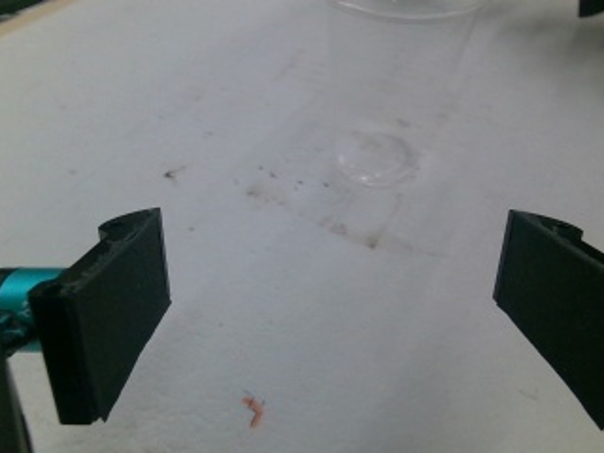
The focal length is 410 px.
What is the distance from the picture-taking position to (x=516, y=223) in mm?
99

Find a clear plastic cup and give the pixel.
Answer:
(376, 157)

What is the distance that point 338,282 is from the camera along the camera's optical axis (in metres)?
0.186

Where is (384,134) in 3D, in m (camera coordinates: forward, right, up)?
(0.254, 0.051, 0.057)

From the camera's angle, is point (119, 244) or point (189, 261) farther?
point (189, 261)

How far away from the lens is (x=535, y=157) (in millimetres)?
241

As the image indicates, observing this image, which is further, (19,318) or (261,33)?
(261,33)

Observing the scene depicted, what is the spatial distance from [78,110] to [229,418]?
9.09 inches

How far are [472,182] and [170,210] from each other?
0.165 metres

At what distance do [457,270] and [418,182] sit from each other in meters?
0.059

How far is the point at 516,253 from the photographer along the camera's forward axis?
0.099m

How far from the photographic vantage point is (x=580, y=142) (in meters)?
0.251

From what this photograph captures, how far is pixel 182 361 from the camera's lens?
0.162m

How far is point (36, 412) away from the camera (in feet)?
0.488

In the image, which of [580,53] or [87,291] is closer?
[87,291]

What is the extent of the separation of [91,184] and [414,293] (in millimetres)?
182

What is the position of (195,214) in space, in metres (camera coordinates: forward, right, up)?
(0.212, -0.056, 0.006)

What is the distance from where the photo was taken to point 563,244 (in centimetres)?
8.3
